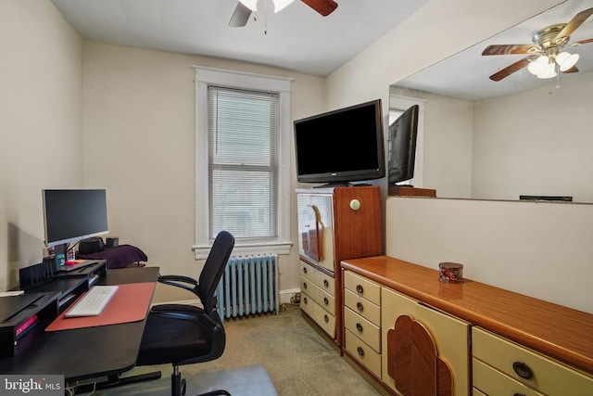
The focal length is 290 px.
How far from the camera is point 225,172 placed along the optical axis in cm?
320

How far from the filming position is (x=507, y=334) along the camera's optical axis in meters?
1.15

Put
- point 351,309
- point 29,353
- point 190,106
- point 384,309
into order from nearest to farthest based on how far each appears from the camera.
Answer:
1. point 29,353
2. point 384,309
3. point 351,309
4. point 190,106

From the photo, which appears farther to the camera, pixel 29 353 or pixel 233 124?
pixel 233 124

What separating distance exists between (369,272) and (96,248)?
82.5 inches

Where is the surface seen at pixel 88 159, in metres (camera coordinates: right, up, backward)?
(-1.93, 0.35, -2.68)

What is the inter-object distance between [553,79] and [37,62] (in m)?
3.00

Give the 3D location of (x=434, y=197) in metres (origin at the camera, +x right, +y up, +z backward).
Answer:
(0.99, 0.01, -2.08)

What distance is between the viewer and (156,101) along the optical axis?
289 cm

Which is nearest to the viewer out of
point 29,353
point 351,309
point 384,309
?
point 29,353

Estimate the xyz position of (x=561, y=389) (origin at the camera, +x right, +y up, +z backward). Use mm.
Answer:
(915, -660, -1002)

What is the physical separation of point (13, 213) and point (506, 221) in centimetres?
279

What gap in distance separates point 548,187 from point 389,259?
1.20 meters

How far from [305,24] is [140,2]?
49.4 inches

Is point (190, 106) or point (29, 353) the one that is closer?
point (29, 353)

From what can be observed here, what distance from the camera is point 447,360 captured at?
55.3 inches

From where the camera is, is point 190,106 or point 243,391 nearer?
point 243,391

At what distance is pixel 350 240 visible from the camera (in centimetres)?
238

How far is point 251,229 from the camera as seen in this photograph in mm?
3307

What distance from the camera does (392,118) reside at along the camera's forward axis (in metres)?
2.47

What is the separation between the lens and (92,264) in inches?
73.9

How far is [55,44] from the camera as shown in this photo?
2129 millimetres

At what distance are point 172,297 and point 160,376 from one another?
3.33 ft
